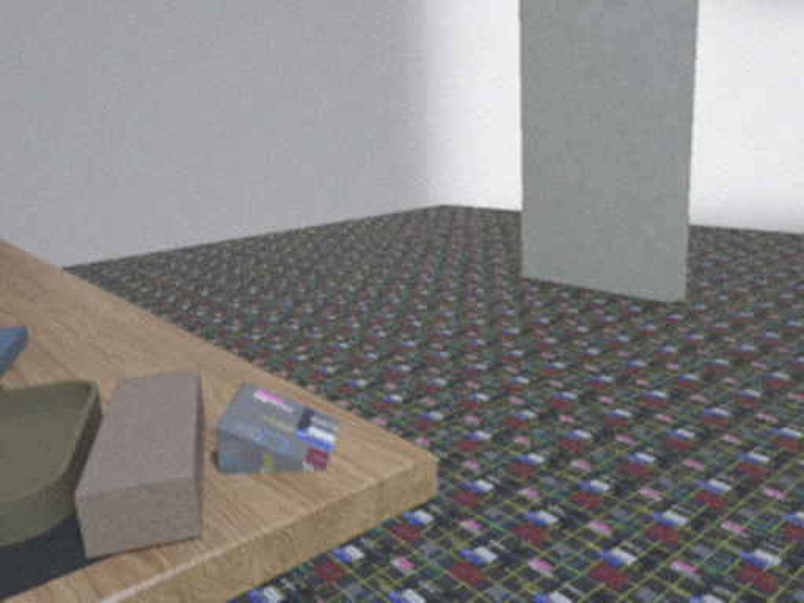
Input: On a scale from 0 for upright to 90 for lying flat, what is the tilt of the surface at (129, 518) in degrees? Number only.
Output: 0
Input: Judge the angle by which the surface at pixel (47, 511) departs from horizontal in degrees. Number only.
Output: 90
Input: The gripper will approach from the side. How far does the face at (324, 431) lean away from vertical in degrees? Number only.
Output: 64
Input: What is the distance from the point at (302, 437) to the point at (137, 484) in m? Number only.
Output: 0.111
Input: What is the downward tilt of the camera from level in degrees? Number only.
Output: 15
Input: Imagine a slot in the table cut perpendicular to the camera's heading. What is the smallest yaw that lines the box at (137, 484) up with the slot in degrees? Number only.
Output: 75
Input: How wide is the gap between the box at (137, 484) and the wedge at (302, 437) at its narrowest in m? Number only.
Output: 0.009
